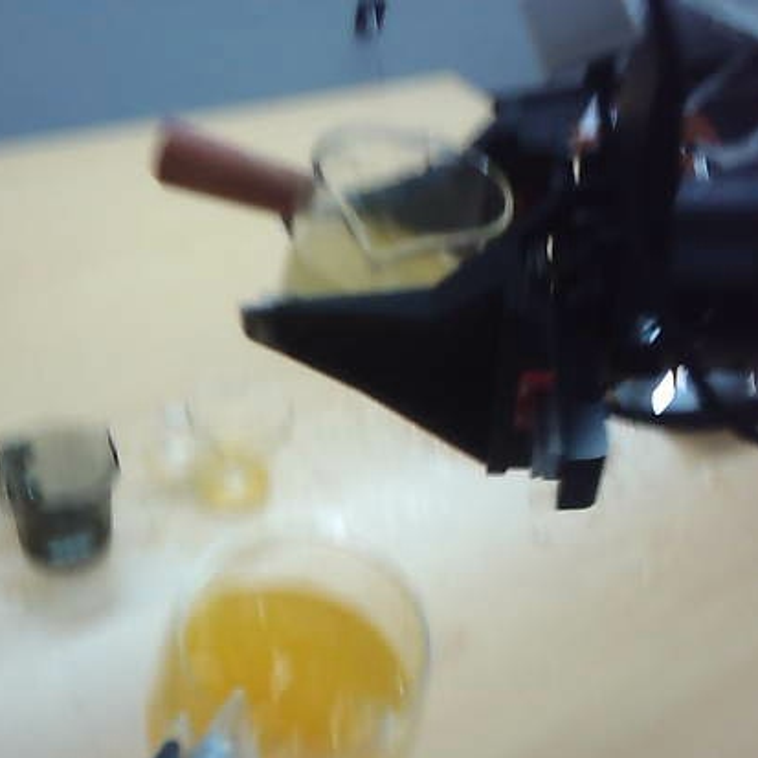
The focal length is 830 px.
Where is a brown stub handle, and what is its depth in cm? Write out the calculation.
Pixel: (199, 164)
Edges: (157, 147), (309, 198)
Span in the image = sqrt((309 - 157)^2 + (198 - 147)^2) = 160 px
Physical span: about 4.8 cm
Distance = focal length * physical span / span in the image = 830 * 4.8 / 160 = 24.9 cm
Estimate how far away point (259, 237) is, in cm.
68.4
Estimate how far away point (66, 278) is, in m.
0.619
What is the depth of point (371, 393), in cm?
24.6
